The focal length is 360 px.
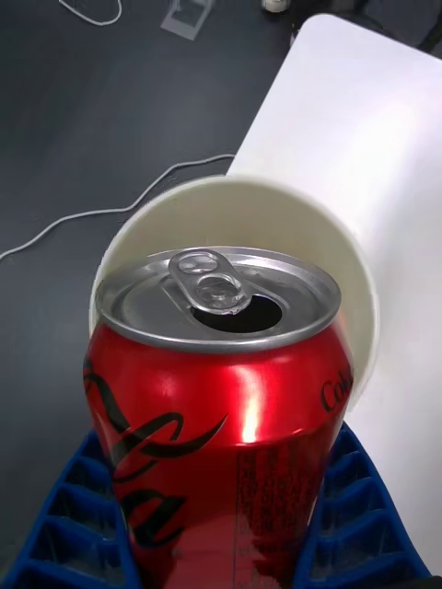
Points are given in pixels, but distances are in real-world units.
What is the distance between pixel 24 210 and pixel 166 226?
1.261m

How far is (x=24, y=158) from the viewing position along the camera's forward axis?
4.523ft

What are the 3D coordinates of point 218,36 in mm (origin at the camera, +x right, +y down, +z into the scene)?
(-4, -1110, 1527)

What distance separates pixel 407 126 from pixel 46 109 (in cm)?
139.8

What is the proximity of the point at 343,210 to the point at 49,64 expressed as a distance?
1540 mm

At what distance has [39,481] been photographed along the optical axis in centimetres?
113.0

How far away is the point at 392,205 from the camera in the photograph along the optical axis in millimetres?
534

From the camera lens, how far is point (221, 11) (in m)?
1.557

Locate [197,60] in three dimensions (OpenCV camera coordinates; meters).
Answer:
(-0.092, -0.986, 1.497)

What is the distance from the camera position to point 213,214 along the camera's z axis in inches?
12.42

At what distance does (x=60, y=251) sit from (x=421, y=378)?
120.5 centimetres

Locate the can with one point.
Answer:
(222,404)

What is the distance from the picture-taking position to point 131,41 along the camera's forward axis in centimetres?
151.1

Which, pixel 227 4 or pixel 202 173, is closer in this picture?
pixel 202 173

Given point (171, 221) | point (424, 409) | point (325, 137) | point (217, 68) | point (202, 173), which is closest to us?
point (171, 221)

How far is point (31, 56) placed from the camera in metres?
1.485

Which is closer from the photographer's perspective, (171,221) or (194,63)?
(171,221)

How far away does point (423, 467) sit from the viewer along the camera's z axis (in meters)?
0.464
